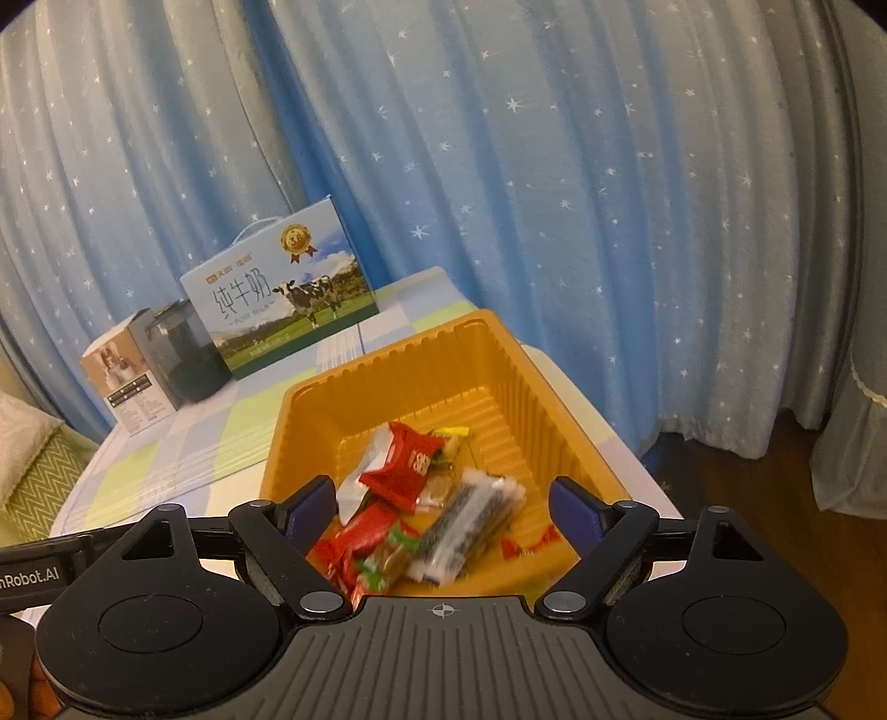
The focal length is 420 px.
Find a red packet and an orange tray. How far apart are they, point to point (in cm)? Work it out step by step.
Red packet: pixel (398, 481), depth ~ 29.3 cm
Orange tray: pixel (463, 371), depth ~ 39.6 cm
Difference in the image plane ~ 9.7 cm
Depth difference = 39.6 - 29.3 = 10.3 cm
Distance = sqrt(difference in the image plane**2 + depth difference**2) = sqrt(9.7**2 + 10.3**2) = 14.1 cm
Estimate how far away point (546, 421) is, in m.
0.251
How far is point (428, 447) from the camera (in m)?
0.315
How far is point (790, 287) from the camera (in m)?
0.658
